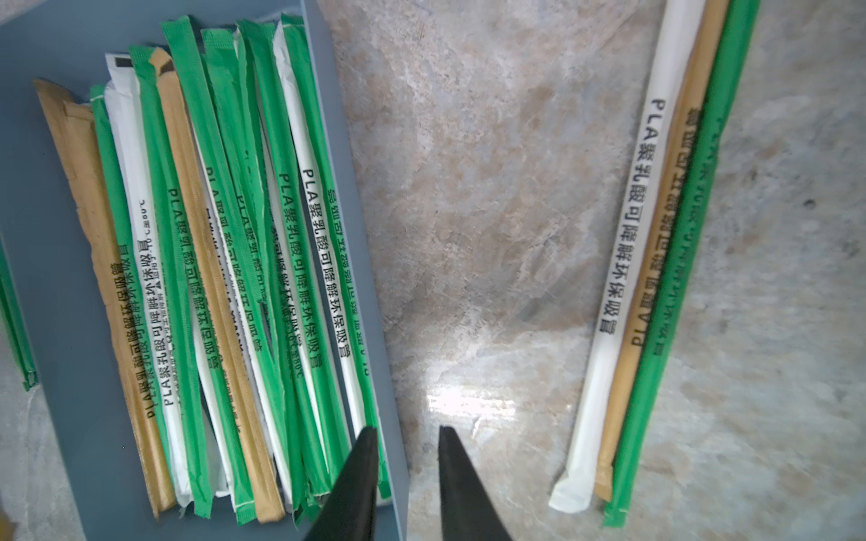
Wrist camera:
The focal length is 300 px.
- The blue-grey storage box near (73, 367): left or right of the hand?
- Left, judging by the image.
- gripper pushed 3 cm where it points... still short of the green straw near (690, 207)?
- Yes
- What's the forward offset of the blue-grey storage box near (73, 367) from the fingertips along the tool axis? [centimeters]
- Looks like 7 cm.
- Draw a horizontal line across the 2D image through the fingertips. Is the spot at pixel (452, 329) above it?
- Yes.
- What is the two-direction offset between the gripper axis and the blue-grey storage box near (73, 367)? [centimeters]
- Shift 20 cm to the left and 3 cm down.
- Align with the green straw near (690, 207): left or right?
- Should be right.
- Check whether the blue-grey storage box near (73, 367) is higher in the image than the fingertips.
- Yes.
